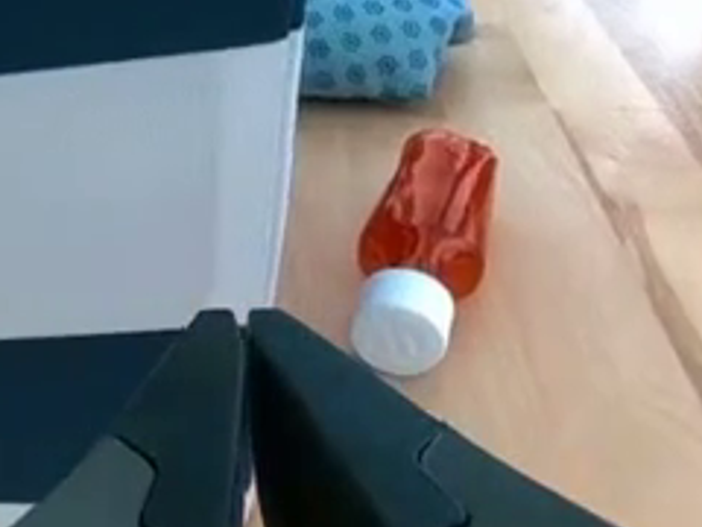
> Checking: how far is the spot at <36, 279> from my camera right now? A rough figure will do. Tell me briefly.
The depth is 0.18 metres.
> How distant is the spot at <516, 101> from the spot at <630, 481>? A rough figure will do. Tell me briefly.
Somewhere around 0.22 metres.
> From the camera's point of view, how much farther is the spot at <583, 95> than the spot at <630, 481>? A rough figure will do. Tell me briefly.
The spot at <583, 95> is 0.18 metres farther back.
> Identify whichever of the spot at <153, 185> and the spot at <548, 288> lies farther from the camera. Tell me briefly.
Probably the spot at <548, 288>.
